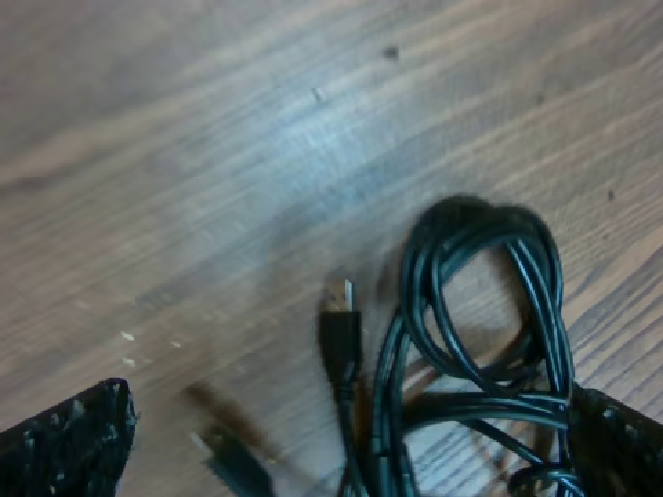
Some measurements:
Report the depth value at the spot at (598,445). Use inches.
The depth is 3.2 inches.
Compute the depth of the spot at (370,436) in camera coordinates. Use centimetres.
That's 18.0 centimetres.
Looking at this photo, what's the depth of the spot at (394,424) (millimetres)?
I'd say 179 millimetres.
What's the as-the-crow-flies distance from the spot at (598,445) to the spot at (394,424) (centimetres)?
Approximately 10.6 centimetres.
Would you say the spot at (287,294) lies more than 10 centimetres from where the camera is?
yep
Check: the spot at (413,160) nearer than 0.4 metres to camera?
yep
